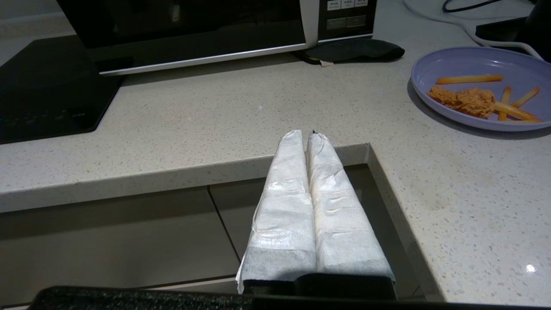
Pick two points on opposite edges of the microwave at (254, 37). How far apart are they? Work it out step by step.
Physical span: about 44.8 cm
Edge pixels: (79, 37), (357, 37)
Apparent span = 357 - 79 = 278 px
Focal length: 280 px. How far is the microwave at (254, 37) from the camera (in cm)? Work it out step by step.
Depth = focal length * physical span / apparent span = 280 * 44.8 / 278 = 45.1 cm
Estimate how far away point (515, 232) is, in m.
0.242
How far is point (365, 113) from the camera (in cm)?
37.4
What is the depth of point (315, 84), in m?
0.441
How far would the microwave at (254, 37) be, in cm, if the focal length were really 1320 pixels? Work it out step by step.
Depth = focal length * physical span / apparent span = 1320 * 44.8 / 278 = 212.7 cm
